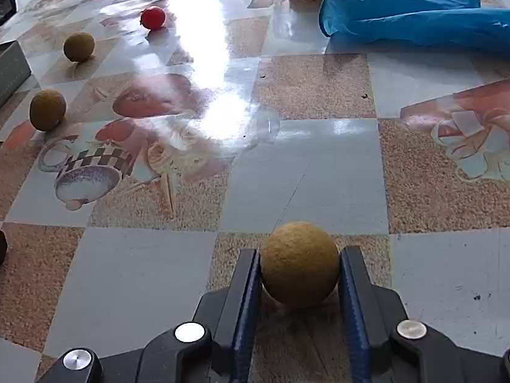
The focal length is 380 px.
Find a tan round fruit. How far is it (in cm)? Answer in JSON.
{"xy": [298, 257], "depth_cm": 10.8}
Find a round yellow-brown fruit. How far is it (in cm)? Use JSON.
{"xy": [80, 45], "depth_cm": 25.9}
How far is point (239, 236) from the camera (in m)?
0.145
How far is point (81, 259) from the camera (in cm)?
14.2
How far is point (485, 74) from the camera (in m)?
0.202
